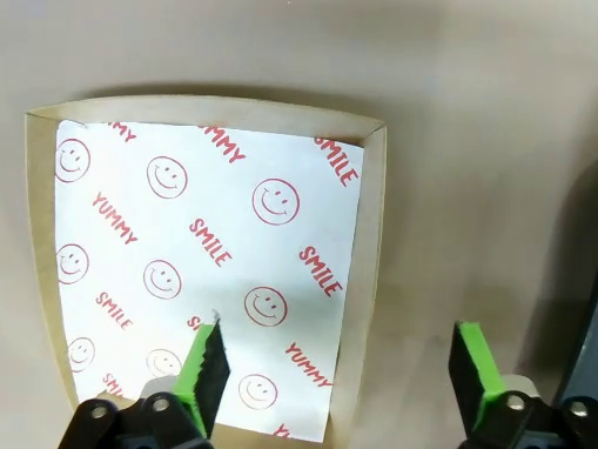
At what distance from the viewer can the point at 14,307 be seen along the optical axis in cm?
20.6

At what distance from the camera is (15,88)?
0.169 meters

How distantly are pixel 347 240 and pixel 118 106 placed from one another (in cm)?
10.0

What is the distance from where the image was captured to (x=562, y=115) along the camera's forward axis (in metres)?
0.132

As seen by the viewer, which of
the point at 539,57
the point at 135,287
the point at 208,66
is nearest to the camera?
the point at 539,57

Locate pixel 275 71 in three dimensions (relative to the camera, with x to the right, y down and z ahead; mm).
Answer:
(-9, -55, 147)

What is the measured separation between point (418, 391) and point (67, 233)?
166 mm

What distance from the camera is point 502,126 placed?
0.137m

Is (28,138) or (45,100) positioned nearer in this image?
(28,138)

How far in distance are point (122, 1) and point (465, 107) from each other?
142 mm

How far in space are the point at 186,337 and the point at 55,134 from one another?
0.102 meters

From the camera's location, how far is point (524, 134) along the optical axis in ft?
0.448

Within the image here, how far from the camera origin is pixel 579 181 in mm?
136

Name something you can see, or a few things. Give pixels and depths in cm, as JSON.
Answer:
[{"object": "empty box", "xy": [357, 279], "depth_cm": 16.1}]

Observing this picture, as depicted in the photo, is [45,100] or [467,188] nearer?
[467,188]

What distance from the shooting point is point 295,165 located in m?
0.151

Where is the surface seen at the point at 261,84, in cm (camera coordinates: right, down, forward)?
(-1.4, -5.1, 14.9)

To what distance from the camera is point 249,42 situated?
0.478 feet
